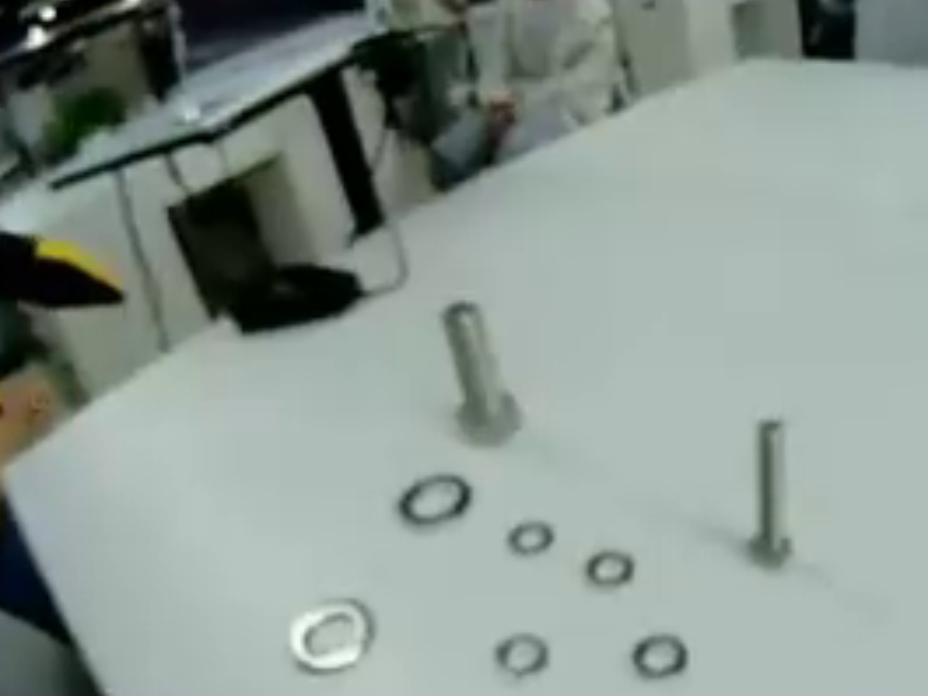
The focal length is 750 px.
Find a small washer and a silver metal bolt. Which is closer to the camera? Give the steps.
Small washer: pixel (663, 655), depth ≈ 24.0 cm
Silver metal bolt: pixel (485, 407), depth ≈ 36.2 cm
Comparison: 24.0 < 36.2
Closer: small washer
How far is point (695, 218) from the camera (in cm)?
54.6
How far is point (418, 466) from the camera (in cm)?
36.6
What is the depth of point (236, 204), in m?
2.391
